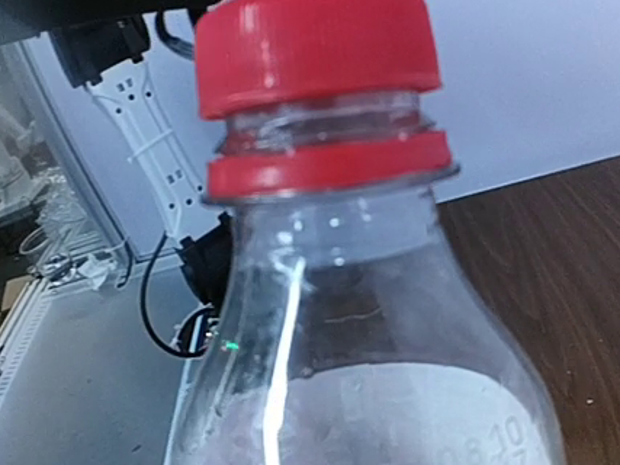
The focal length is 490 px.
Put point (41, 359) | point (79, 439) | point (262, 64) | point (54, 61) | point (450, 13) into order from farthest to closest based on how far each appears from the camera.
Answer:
point (41, 359), point (54, 61), point (450, 13), point (79, 439), point (262, 64)

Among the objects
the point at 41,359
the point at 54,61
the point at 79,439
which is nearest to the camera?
the point at 79,439

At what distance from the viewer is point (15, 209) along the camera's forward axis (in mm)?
1186

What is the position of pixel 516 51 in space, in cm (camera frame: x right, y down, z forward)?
(27.8, -24.9, 60.2)

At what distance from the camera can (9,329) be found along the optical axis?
2.553 ft

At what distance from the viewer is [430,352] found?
0.202ft

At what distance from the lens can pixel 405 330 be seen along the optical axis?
2.44 inches

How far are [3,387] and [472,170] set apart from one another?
800 millimetres

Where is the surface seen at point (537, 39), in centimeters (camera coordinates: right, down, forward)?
(30.9, -26.6, 59.2)

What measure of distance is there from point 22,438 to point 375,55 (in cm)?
69.9

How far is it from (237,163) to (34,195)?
4.463 feet

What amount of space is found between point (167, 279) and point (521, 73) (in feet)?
1.980

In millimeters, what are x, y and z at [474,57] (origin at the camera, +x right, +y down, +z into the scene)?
(218, -237, 610)

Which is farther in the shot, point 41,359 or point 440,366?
point 41,359

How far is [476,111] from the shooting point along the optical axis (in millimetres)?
652

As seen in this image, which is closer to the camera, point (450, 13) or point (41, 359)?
point (450, 13)

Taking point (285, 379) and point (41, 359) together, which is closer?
point (285, 379)

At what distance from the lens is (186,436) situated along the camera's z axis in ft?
0.227

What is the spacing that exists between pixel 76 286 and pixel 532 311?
73.6 cm

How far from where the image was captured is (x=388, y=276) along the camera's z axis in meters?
0.063

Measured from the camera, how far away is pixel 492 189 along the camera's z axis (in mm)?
663

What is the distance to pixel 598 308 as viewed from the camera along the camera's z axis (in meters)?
0.439

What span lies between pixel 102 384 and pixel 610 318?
1.993 feet
